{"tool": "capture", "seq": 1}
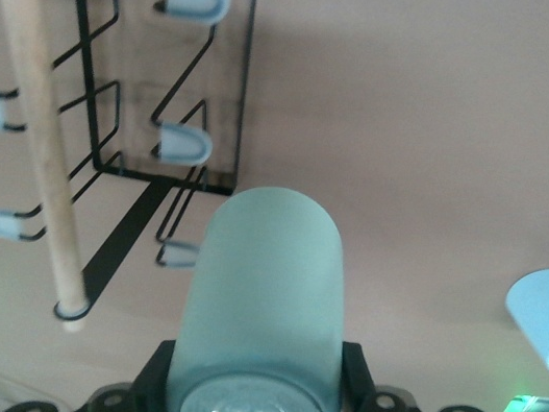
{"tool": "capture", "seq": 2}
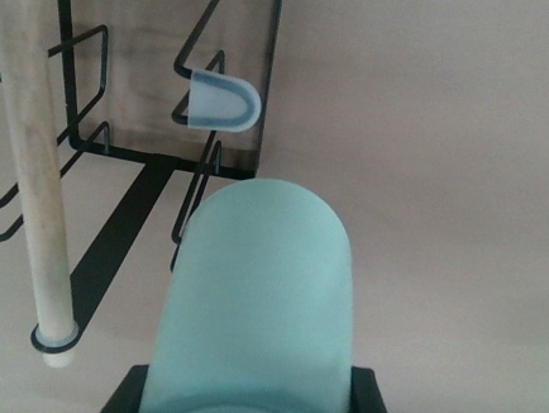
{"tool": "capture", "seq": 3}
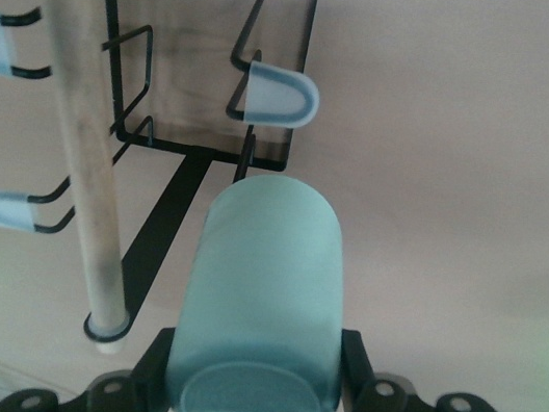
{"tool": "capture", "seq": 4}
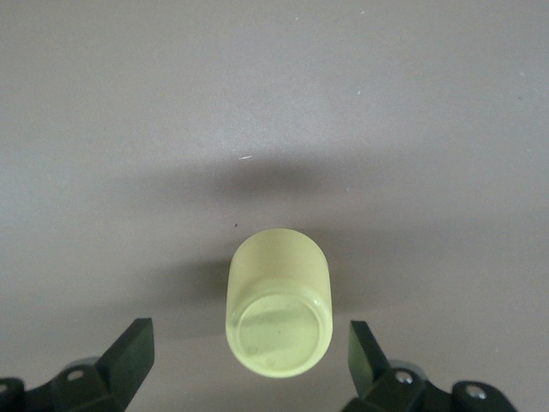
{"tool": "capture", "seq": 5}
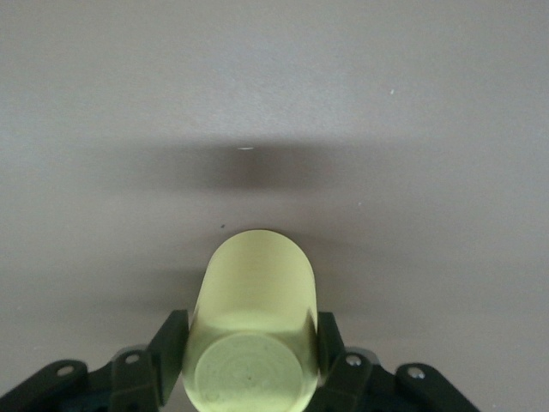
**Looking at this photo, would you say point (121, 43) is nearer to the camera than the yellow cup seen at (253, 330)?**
no

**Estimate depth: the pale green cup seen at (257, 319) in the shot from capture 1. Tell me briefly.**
Close to 12.4 cm.

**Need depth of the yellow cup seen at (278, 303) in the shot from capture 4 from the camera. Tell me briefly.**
About 16.5 cm from the camera.

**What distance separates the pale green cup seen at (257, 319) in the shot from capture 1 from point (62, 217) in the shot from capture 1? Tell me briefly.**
Straight line: 13.0 cm.

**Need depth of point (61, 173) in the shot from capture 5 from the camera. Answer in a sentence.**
That's 20.4 cm.

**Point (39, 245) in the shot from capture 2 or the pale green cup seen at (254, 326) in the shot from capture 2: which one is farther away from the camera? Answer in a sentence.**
The farther one is point (39, 245) in the shot from capture 2.

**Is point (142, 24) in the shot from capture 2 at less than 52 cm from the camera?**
yes

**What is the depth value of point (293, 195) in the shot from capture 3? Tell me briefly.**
Somewhere near 16.7 cm.

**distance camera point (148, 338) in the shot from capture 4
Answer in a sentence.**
It's about 14.5 cm away.

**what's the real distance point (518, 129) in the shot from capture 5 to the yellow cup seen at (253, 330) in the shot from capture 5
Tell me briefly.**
Roughly 19.8 cm.

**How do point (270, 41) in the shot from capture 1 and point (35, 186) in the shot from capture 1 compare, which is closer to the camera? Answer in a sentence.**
It's point (270, 41) in the shot from capture 1.

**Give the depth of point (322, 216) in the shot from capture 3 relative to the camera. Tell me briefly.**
Depth: 16.7 cm.

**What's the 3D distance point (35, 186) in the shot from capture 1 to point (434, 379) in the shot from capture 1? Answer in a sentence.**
It comes to 51.1 cm.

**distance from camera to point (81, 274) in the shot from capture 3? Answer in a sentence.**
I'd estimate 42.0 cm.

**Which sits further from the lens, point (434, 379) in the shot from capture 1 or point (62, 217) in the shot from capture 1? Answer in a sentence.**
Point (434, 379) in the shot from capture 1 sits farther back.

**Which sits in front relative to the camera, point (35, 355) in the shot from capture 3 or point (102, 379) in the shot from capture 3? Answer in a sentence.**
Point (102, 379) in the shot from capture 3 sits closer.

